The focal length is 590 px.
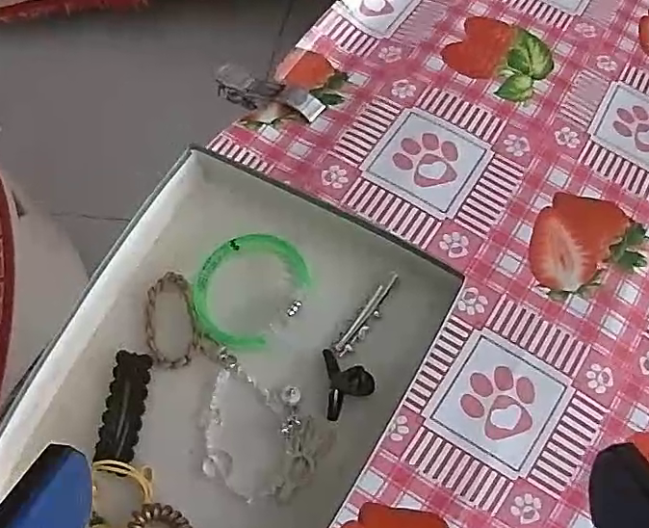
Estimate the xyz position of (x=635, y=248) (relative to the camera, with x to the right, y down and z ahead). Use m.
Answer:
(0.215, -0.012, 0.371)

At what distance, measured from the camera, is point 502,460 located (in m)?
0.332

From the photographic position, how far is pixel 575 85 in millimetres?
427

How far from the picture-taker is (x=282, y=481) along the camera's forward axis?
0.334 metres

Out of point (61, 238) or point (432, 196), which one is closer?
point (432, 196)

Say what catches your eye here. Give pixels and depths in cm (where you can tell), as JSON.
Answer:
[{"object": "black hair clip", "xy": [121, 408], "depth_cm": 35.7}, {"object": "shallow white box", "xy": [124, 256], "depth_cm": 38.5}, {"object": "clear bead bracelet", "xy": [259, 444]}, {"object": "green bangle", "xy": [251, 290]}]

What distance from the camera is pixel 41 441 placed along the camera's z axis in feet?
1.175

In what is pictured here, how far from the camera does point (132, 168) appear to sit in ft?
3.584

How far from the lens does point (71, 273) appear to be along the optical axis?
84.7 centimetres

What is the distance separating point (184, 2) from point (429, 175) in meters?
1.062

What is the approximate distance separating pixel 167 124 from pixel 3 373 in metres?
0.653

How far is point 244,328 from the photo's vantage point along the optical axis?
0.374 meters

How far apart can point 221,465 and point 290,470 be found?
42 mm

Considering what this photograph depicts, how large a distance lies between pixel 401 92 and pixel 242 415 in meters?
0.265

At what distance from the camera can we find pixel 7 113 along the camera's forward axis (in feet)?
3.918

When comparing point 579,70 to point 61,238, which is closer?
point 579,70

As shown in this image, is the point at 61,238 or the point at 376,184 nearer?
the point at 376,184

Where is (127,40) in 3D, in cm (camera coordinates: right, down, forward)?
(-44.3, -50.2, 121.6)
